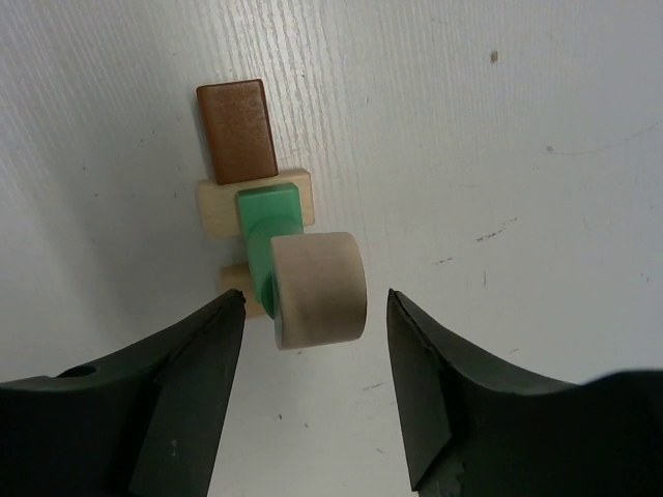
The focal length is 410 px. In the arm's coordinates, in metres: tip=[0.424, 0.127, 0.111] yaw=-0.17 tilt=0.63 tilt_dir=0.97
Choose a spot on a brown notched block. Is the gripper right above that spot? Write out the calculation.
Brown notched block: pixel (233, 108)
Where the gripper would land: (314, 299)
Error right in the image ≈ -0.021 m
Error up in the image ≈ 0.067 m
Image right, in the arm's axes = (cos(yaw), sin(yaw)) = (cos(-0.17), sin(-0.17)) = (0.986, -0.169)
Image up, in the arm's axes = (-sin(yaw), cos(yaw)) = (0.169, 0.986)
Move = error right × image right + error up × image up = -0.021 × (0.986, -0.169) + 0.067 × (0.169, 0.986) = (-0.009, 0.070) m
Goal = tip + move = (0.424, 0.127) + (-0.009, 0.070) = (0.415, 0.197) m
Distance to move = √((-0.009)² + 0.070²) = 0.071 m
Lined up (within 0.02 m)? 0.071 ≥ 0.02, so no
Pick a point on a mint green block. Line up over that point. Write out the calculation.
Mint green block: pixel (270, 209)
Where the gripper would land: (314, 299)
Error right in the image ≈ -0.006 m
Error up in the image ≈ 0.020 m
Image right, in the arm's axes = (cos(yaw), sin(yaw)) = (cos(-0.17), sin(-0.17)) = (0.986, -0.169)
Image up, in the arm's axes = (-sin(yaw), cos(yaw)) = (0.169, 0.986)
Move = error right × image right + error up × image up = -0.006 × (0.986, -0.169) + 0.020 × (0.169, 0.986) = (-0.003, 0.021) m
Goal = tip + move = (0.424, 0.127) + (-0.003, 0.021) = (0.421, 0.148) m
Distance to move = √((-0.003)² + 0.021²) = 0.021 m
Already lined up (within 0.02 m)? 0.021 ≥ 0.02, so no
